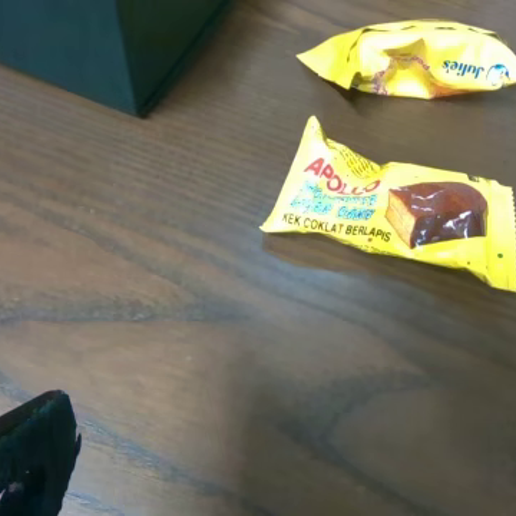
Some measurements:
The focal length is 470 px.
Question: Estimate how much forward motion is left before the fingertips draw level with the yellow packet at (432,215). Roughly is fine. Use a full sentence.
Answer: In the gripper's forward direction, the gap from the tips to the yellow packet at (432,215) measures 4in.

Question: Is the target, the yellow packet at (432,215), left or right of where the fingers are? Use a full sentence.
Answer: The yellow packet at (432,215) lies to the gripper's right.

